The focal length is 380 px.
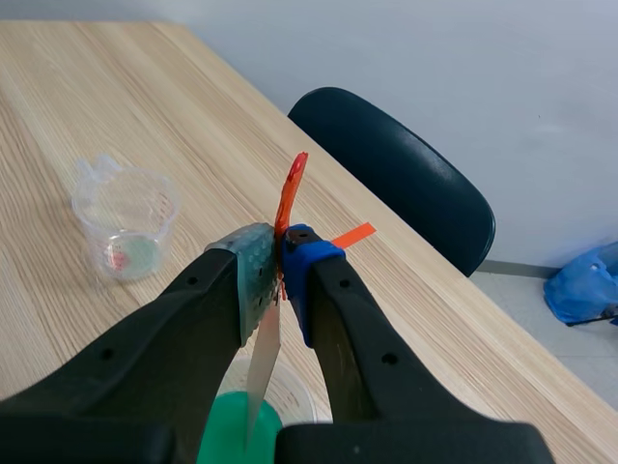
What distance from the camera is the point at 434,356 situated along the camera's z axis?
17.69 inches

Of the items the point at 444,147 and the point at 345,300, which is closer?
the point at 345,300

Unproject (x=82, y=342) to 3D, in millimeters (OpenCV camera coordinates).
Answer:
(-207, 101, 334)

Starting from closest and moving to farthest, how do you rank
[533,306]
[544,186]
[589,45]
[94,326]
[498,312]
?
[94,326] < [498,312] < [589,45] < [544,186] < [533,306]

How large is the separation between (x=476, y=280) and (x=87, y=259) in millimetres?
1665

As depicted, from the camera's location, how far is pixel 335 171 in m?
0.642

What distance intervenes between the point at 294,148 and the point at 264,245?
55.5 centimetres

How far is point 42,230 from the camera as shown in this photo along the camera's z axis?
1.307 feet

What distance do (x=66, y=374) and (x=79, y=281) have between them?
373mm

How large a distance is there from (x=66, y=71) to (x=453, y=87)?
90.0cm

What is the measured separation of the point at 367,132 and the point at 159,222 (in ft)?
1.325

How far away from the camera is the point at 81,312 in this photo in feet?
1.159

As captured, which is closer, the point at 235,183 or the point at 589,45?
the point at 235,183

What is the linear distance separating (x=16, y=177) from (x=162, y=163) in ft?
0.543

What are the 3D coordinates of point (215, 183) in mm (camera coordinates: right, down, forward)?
(-138, -66, 531)

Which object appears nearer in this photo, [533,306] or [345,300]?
[345,300]

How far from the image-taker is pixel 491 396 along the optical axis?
43.7 centimetres

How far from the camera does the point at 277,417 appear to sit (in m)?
0.325

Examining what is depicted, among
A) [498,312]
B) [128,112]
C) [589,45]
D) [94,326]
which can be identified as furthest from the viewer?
[589,45]

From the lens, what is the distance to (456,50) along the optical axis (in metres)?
0.951

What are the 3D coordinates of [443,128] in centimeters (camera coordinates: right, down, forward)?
(38.6, -30.4, 112.4)

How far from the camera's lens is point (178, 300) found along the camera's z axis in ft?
0.259

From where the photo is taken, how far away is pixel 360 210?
59.4 cm
